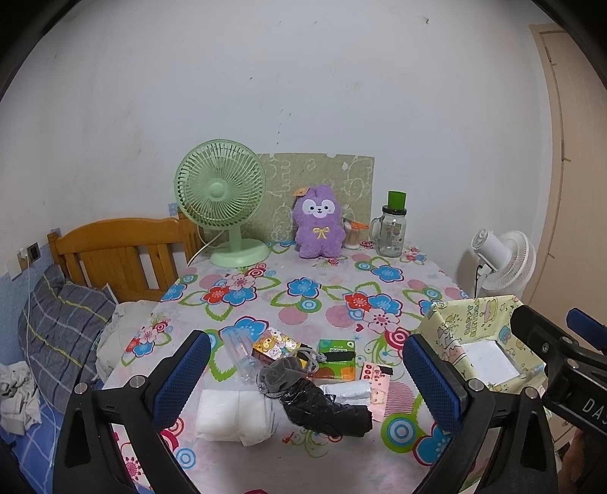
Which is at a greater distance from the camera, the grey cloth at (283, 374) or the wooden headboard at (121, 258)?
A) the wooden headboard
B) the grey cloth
A)
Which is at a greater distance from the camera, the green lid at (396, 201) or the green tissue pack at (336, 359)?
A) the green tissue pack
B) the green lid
B)
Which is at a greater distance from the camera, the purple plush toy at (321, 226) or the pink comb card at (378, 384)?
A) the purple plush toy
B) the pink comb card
A)
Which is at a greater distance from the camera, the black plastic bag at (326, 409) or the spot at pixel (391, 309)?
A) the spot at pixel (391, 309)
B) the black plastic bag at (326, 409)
A)
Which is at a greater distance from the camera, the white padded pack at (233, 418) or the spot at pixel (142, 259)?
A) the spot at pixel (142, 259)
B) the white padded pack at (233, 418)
A)
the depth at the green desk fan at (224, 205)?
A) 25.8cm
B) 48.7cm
B)
